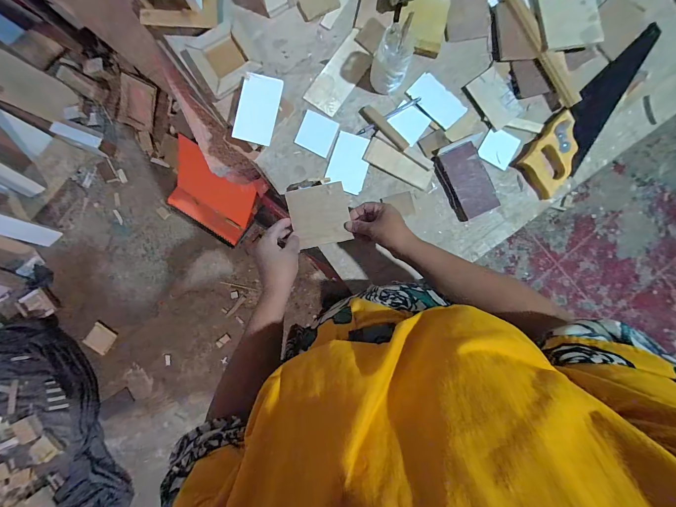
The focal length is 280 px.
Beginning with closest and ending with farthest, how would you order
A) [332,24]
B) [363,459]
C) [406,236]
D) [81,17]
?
[363,459] < [406,236] < [332,24] < [81,17]

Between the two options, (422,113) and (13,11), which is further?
(13,11)

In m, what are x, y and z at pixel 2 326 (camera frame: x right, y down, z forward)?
(-1.442, 0.313, 1.223)

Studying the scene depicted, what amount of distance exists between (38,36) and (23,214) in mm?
710

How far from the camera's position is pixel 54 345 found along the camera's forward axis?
123.9 cm

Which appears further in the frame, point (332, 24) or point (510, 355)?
point (332, 24)

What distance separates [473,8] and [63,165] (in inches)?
63.06

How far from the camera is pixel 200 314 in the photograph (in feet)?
4.244

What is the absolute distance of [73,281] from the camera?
1269mm

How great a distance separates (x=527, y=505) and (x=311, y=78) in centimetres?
64.1

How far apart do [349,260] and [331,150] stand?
0.219 meters

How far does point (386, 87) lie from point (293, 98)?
17.7 cm

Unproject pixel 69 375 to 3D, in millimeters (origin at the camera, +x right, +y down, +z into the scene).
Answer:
(-1165, 529, 1235)

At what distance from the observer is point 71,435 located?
1226mm

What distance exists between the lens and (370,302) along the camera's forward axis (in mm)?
370

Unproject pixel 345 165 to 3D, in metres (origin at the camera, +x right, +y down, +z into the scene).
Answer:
(0.015, -0.173, 0.560)

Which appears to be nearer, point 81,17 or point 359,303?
point 359,303

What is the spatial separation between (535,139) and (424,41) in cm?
28.7

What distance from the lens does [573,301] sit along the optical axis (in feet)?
3.752

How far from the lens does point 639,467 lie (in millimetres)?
158

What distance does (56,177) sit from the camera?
1231mm

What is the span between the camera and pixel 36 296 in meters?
1.234

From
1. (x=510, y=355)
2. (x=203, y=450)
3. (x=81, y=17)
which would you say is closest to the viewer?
(x=510, y=355)
